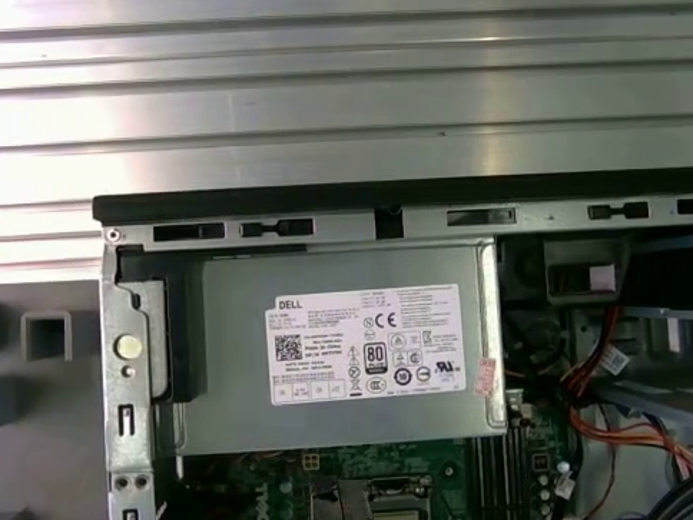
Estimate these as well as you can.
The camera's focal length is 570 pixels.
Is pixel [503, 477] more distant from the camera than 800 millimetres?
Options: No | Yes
No
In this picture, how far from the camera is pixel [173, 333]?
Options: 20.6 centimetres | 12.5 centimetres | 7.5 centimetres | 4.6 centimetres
20.6 centimetres
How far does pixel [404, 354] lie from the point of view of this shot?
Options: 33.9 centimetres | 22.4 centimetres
22.4 centimetres
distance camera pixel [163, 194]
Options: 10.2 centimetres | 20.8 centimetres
20.8 centimetres
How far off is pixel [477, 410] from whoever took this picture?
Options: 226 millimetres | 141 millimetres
226 millimetres
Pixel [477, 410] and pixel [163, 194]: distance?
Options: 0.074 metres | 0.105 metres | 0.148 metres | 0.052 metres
0.148 metres
